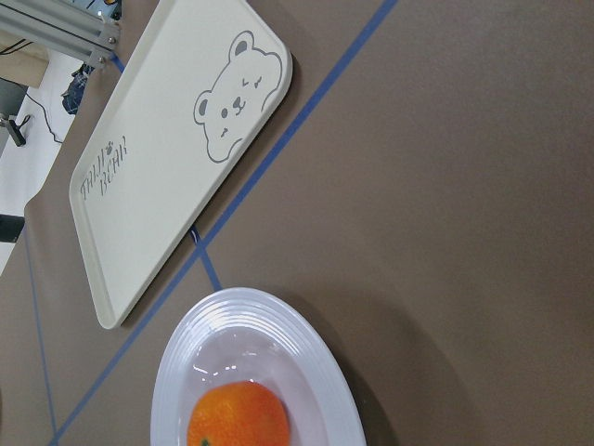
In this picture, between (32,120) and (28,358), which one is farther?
(32,120)

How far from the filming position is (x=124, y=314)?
471 millimetres

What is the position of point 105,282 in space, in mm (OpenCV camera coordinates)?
(-238, 75, 530)

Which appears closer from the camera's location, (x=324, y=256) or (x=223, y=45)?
(x=324, y=256)

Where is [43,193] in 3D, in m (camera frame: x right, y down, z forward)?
(-0.437, -0.048, 0.735)

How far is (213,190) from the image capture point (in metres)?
0.39

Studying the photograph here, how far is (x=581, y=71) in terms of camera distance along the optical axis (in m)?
0.21

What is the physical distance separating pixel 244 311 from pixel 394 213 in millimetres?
129

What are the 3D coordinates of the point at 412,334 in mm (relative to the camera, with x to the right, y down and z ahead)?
(69, 68, 257)

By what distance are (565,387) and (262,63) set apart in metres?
0.32

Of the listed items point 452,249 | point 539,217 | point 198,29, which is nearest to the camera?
point 539,217

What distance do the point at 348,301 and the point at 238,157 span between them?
16.4 cm

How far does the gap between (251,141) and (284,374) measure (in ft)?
0.63

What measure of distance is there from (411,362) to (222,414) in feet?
0.41

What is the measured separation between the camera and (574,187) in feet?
0.69

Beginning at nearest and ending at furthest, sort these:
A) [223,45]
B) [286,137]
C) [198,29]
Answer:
1. [286,137]
2. [223,45]
3. [198,29]

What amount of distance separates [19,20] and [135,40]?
0.14 meters

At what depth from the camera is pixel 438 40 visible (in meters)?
0.27

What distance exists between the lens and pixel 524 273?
0.725 ft

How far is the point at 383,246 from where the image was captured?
278mm

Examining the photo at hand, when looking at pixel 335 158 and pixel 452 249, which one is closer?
pixel 452 249

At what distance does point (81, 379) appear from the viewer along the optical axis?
0.55 m

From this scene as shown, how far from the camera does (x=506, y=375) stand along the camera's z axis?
220 mm
